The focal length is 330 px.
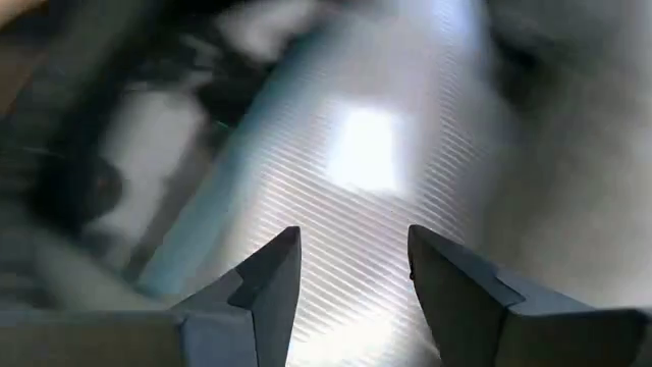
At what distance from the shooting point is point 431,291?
8.8 centimetres

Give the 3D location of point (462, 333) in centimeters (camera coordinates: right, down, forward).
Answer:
(3.0, 3.3, 7.3)

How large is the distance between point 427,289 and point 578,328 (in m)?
0.048

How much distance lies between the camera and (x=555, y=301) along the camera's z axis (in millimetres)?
59

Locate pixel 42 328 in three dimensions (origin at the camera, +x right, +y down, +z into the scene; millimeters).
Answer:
(-30, 15, 34)

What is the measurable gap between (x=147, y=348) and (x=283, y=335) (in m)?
0.049

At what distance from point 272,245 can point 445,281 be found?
45 millimetres

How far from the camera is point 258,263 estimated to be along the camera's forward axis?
0.249ft

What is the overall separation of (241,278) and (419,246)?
5.1cm

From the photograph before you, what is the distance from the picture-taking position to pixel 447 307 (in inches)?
3.09

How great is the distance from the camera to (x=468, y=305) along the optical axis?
7.0cm

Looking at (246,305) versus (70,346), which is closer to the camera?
(70,346)

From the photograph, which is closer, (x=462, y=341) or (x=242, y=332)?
(x=242, y=332)

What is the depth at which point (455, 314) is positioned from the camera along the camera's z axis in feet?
0.245

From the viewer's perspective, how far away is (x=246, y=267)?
74 millimetres

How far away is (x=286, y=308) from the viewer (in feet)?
0.266

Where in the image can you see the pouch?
(357, 153)

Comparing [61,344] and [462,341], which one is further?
[462,341]
